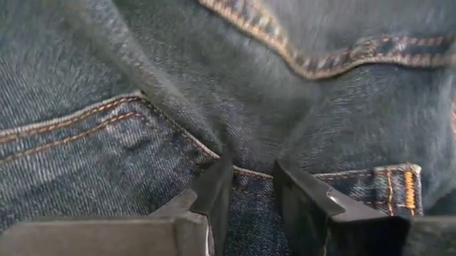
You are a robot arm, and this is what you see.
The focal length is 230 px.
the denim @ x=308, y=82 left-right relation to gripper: right
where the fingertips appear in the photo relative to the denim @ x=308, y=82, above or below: below
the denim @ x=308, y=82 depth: 12 cm
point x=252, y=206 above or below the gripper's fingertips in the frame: below
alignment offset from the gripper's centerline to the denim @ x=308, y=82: right: 3 cm; up: 4 cm
